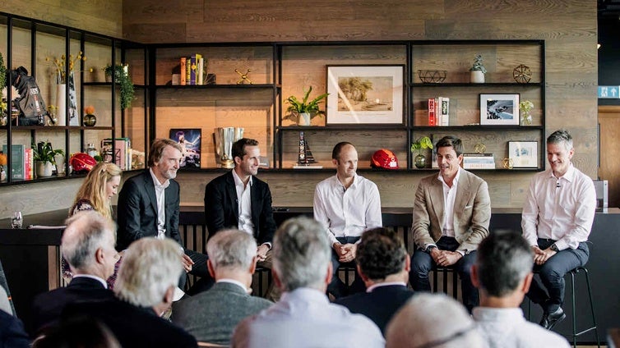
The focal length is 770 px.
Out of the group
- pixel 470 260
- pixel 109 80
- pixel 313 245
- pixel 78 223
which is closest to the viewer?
pixel 313 245

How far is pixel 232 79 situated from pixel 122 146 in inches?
51.6

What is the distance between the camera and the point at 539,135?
7523 millimetres

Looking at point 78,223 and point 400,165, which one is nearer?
point 78,223

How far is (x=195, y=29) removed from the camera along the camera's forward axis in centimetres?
780

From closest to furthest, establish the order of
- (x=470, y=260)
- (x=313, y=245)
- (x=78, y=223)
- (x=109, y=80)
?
(x=313, y=245)
(x=78, y=223)
(x=470, y=260)
(x=109, y=80)

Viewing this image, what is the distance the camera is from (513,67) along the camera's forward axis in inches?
297

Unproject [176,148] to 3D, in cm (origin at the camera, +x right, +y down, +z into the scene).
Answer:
(-95, -18, 550)

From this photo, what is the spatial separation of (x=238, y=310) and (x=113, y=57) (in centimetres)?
464

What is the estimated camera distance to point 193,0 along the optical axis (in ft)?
25.6

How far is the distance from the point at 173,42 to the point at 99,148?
1.34 metres

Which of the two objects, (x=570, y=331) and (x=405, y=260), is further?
(x=570, y=331)

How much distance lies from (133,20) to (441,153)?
3.90m

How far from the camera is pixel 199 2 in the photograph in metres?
7.80

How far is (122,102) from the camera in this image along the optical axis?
722cm

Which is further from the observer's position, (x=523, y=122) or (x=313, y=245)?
(x=523, y=122)

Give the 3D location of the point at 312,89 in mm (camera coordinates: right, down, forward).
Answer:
(29, -844, 7727)

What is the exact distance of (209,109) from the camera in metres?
7.86

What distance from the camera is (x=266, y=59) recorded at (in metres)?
7.73

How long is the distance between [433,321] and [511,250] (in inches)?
41.0

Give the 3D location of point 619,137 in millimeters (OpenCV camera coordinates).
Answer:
(4816, -569, 12008)

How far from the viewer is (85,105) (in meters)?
7.05

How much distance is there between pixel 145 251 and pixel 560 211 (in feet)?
11.8
